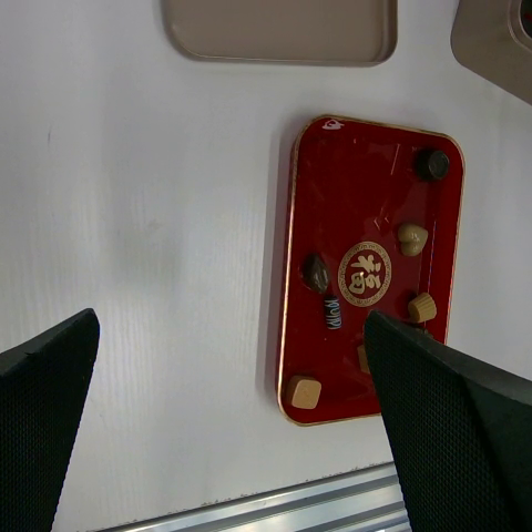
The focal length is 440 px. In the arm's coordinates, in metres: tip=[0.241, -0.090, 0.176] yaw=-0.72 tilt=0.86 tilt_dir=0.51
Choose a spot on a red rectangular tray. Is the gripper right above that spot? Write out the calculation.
Red rectangular tray: pixel (356, 187)
Going straight down, the gripper lands at: (145, 277)
Error right in the image ≈ 0.171 m
Error up in the image ≈ 0.067 m
Image right, in the arm's axes = (cos(yaw), sin(yaw)) = (cos(-0.72), sin(-0.72)) = (0.752, -0.659)
Image up, in the arm's axes = (-sin(yaw), cos(yaw)) = (0.659, 0.752)
Move = error right × image right + error up × image up = 0.171 × (0.752, -0.659) + 0.067 × (0.659, 0.752) = (0.173, -0.062) m
Target = tip + move = (0.241, -0.090) + (0.173, -0.062) = (0.414, -0.152) m
Length of the move = √(0.173² + (-0.062)²) = 0.184 m
Lined up (within 0.02 m)? 0.184 ≥ 0.02, so no
